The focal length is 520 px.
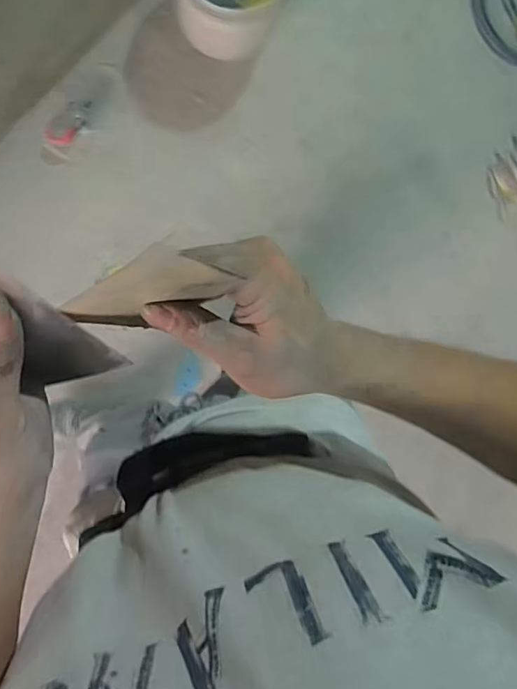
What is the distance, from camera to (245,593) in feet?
0.96

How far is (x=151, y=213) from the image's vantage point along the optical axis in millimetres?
1302

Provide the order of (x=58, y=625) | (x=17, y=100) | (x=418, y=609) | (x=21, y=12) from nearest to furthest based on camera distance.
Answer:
(x=418, y=609)
(x=58, y=625)
(x=21, y=12)
(x=17, y=100)

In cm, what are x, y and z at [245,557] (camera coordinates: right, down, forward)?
(-0.9, 11.8, 32.0)

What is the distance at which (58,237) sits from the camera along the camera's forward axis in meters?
1.27

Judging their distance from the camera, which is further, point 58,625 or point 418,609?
point 58,625

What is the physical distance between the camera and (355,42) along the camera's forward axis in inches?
52.19

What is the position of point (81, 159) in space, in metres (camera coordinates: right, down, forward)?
(-0.456, -0.477, 1.253)

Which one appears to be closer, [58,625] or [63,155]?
[58,625]

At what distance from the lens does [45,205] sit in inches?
49.22

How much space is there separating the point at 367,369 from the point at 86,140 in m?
1.18

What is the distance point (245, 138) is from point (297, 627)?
1.17m

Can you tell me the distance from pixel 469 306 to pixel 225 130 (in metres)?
0.85

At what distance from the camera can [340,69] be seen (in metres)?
1.35

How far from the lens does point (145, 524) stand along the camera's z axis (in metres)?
0.40

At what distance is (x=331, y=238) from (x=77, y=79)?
2.693ft

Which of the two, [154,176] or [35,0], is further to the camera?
[154,176]

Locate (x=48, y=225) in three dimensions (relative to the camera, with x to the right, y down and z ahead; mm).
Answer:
(-538, -305, 1261)

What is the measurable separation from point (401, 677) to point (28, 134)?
4.339 ft

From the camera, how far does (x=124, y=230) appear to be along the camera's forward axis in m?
1.30

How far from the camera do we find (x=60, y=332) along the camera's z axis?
277mm

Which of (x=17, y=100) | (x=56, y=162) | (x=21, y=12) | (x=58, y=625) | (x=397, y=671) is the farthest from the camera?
(x=56, y=162)

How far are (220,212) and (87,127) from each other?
16.02 inches
